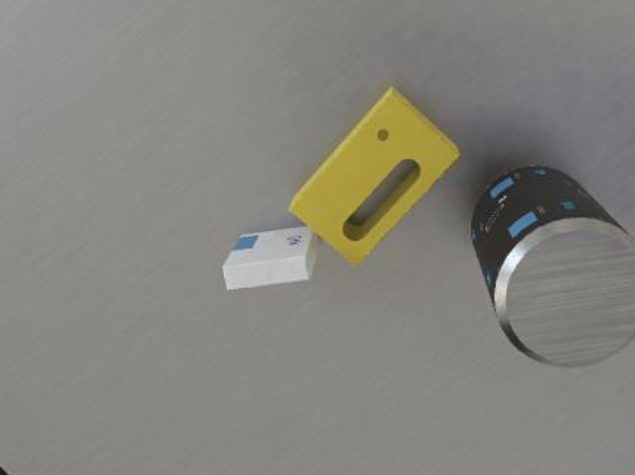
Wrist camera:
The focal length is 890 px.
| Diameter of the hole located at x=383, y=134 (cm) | 0.6 |
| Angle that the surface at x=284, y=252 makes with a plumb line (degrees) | 1 |
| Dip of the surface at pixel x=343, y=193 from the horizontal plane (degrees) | 0 |
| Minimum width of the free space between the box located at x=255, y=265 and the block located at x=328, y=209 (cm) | 0.4 |
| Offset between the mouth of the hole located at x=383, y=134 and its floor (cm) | 0.3 |
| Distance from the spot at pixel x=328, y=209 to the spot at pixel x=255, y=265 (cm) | 4.9 |
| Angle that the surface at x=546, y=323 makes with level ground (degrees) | 0 |
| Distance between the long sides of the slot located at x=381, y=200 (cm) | 1.3 |
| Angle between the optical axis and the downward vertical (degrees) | 16 |
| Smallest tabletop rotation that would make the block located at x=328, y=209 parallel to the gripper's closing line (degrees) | 50 |
